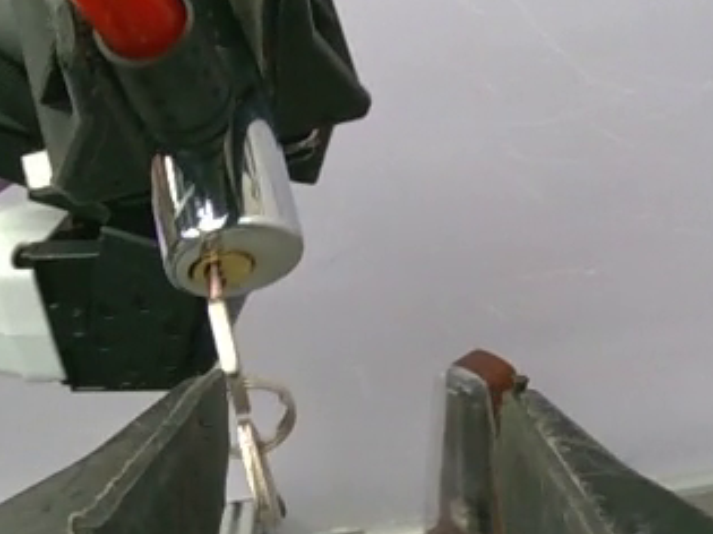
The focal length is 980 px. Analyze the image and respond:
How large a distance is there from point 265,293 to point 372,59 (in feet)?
0.654

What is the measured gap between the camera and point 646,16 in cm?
65.7

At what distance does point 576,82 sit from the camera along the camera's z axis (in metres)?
0.679

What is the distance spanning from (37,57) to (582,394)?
643mm

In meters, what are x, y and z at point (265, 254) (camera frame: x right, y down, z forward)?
(-0.016, -0.002, 0.170)

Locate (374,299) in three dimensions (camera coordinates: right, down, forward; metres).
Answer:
(0.014, 0.026, 0.759)

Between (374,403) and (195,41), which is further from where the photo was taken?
(374,403)

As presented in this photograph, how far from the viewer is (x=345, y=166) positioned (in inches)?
27.92

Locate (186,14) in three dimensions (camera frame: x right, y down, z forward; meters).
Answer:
(-0.026, -0.039, 0.153)

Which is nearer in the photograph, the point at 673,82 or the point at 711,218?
the point at 673,82

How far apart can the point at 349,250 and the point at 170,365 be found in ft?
1.302

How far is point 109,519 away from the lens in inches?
3.54

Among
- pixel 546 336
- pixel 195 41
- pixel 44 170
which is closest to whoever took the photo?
pixel 195 41

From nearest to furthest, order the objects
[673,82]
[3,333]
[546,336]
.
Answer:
[3,333], [673,82], [546,336]

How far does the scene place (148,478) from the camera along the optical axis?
0.330ft

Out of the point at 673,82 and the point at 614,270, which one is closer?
the point at 673,82

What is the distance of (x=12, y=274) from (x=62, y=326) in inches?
0.98

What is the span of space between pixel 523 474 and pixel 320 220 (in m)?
0.617

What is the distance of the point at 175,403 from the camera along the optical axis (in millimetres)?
132

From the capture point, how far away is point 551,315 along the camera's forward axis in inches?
30.10

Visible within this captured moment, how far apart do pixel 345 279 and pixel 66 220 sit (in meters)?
0.413

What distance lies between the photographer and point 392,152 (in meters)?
0.704

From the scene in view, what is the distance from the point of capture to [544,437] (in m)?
0.114
